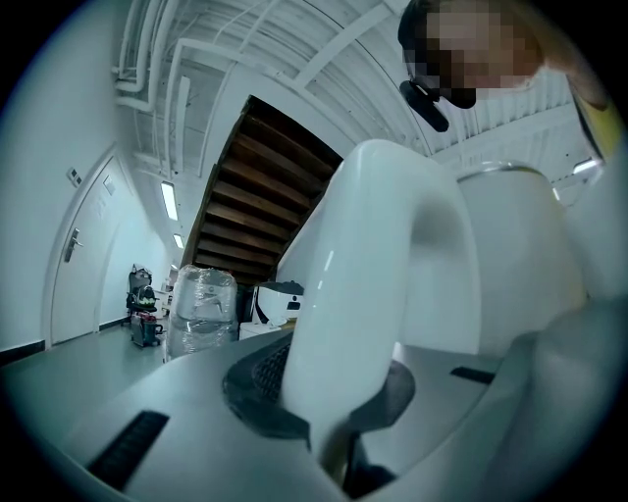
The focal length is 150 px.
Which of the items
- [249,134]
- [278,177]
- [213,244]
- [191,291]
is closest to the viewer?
[191,291]

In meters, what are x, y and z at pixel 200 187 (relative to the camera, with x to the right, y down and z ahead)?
(-1.743, -1.001, 1.851)

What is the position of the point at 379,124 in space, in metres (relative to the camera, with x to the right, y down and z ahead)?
(0.701, -1.376, 1.208)

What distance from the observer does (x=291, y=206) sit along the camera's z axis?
1.923 metres

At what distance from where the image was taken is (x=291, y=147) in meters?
1.378

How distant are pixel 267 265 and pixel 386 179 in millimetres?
2495

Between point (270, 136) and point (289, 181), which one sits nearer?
point (270, 136)

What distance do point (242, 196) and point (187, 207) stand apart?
1996mm

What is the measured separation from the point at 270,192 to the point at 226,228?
761 millimetres

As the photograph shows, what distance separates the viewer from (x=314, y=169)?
5.440 feet

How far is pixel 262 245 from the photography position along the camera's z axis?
208.6 cm

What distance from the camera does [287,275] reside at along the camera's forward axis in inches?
93.08

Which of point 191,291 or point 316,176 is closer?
point 191,291

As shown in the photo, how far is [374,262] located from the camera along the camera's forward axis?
0.061 meters

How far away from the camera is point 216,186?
1371 millimetres

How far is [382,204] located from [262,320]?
148.1cm

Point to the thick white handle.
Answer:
(384, 275)

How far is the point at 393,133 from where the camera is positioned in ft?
4.198
